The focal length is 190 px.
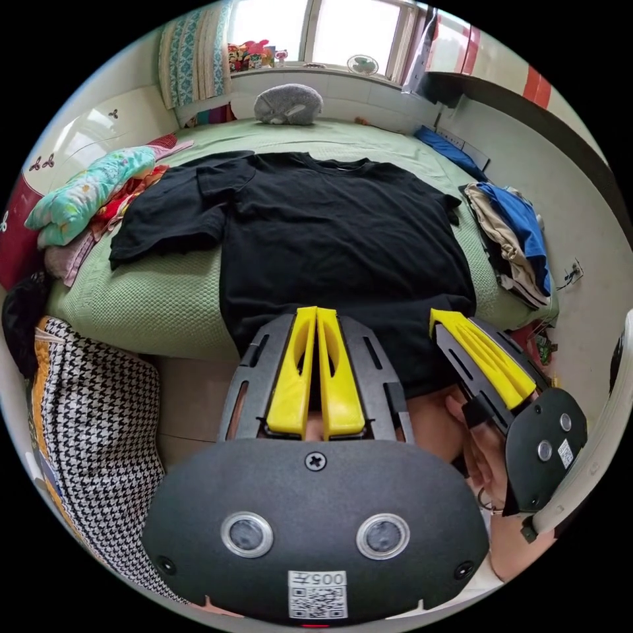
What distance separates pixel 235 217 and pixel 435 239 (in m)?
0.41

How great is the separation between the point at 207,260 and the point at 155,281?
109 mm

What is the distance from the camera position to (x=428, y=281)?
29.7 cm

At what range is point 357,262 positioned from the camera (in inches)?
11.53

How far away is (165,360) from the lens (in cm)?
63.0

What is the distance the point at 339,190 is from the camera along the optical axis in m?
0.38

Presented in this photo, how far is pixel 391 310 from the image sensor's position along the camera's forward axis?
0.27 m

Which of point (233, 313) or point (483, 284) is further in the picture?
point (483, 284)

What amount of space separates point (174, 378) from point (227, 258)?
0.66 metres

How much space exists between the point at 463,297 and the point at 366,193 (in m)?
0.33

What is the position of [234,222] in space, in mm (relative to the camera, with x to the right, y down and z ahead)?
(-161, -189, 301)

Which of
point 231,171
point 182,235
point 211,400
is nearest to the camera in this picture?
point 182,235

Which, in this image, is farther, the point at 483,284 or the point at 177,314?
the point at 483,284

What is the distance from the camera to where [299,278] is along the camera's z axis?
0.28m

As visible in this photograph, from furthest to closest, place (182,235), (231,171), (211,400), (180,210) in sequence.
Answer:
(211,400) → (231,171) → (180,210) → (182,235)

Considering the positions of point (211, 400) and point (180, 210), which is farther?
point (211, 400)

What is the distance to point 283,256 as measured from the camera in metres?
0.29

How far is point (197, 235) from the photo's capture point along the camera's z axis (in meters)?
0.25

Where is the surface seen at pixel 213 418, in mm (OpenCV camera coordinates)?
(-403, 369, 584)

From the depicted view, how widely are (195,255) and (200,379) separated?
55.0 centimetres

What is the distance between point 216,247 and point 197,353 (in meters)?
0.20

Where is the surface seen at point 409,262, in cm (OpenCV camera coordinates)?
(16.4, -10.6, 30.0)

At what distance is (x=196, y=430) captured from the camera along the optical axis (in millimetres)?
554
